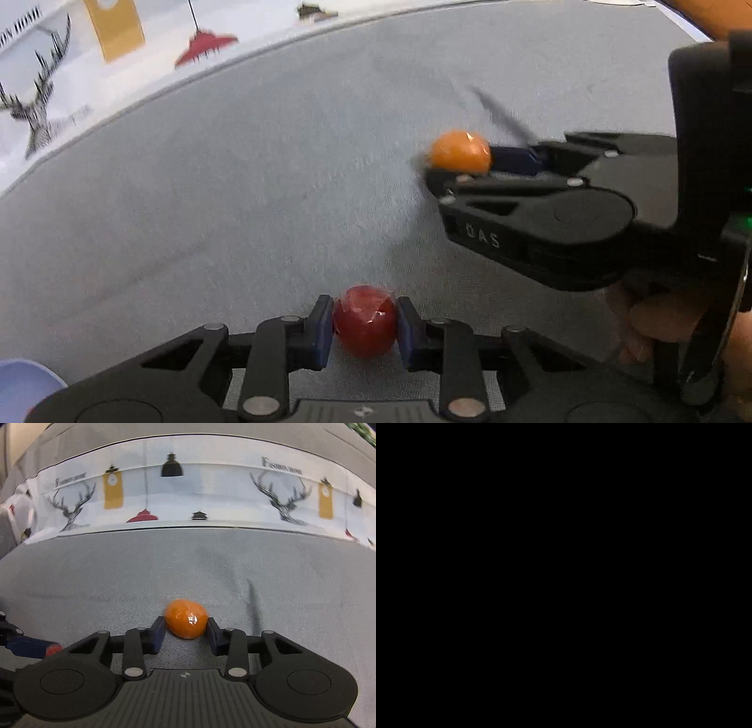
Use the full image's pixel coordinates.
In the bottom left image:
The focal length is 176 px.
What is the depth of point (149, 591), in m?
0.20
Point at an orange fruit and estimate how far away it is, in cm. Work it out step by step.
Location: (186, 621)
Edges: (180, 638), (189, 599)
Apparent size = √((189 - 180)² + (638 - 599)²) = 40 px
Physical size ≈ 3.1 cm
Depth = focal length · physical size / apparent size = 176 · 3.1 / 40 = 13.6 cm
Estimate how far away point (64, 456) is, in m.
0.34
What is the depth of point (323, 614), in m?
0.15
